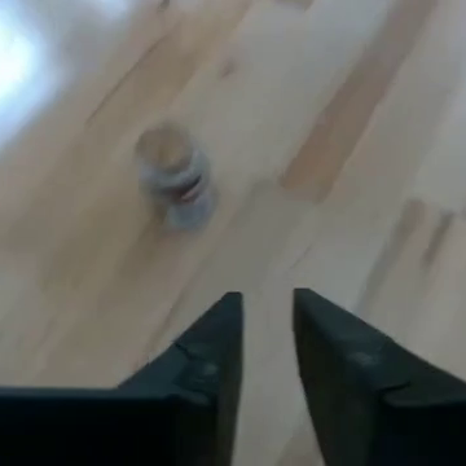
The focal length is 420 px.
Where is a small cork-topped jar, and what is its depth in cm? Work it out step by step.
Location: (174, 163)
Edges: (148, 193), (206, 158)
Apparent size = sqrt((206 - 148)**2 + (193 - 158)**2) = 68 px
Physical size ~ 3.7 cm
Distance = focal length * physical size / apparent size = 420 * 3.7 / 68 = 22.9 cm
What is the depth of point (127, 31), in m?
0.348
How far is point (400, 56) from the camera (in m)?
0.313
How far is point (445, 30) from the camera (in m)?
0.322
